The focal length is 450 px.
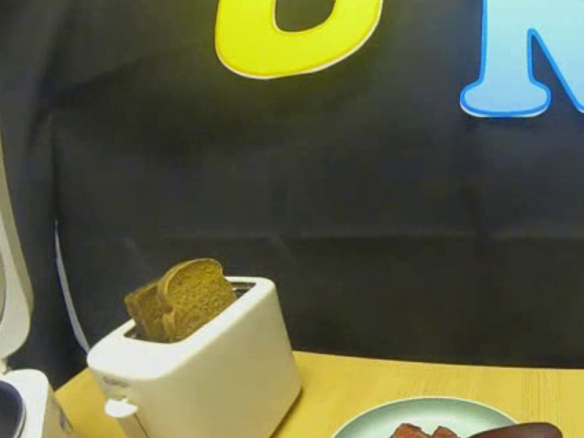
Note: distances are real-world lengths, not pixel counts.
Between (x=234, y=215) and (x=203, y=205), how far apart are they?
62 mm

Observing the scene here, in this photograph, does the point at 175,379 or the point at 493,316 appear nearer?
the point at 175,379

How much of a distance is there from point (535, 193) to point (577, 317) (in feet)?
0.642

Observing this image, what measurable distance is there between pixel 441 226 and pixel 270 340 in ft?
0.879

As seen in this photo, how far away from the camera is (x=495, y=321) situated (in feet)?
1.713

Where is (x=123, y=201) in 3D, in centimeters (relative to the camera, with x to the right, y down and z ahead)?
(-31.3, -4.5, 76.9)

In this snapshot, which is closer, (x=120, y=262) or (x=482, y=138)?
(x=482, y=138)

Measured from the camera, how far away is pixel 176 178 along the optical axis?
710mm

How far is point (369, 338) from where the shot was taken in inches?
24.15

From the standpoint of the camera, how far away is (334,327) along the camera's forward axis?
2.087ft

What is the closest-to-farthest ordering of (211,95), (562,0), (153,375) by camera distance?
(153,375), (562,0), (211,95)

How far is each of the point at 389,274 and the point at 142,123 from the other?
50.6 centimetres

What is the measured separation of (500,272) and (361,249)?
19.0cm

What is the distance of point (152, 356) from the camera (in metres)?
0.344

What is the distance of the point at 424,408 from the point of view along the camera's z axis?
40.4cm

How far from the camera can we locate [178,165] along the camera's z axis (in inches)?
27.76

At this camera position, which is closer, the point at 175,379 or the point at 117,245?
the point at 175,379

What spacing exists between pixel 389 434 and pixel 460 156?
0.376 m

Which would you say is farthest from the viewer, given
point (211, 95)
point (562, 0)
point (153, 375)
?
point (211, 95)

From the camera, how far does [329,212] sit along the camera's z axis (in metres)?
0.607

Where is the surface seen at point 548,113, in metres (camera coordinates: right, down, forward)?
(0.292, -0.156, 0.457)

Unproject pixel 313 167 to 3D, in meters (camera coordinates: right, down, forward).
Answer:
(0.027, -0.079, 0.607)

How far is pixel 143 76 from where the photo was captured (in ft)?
2.352
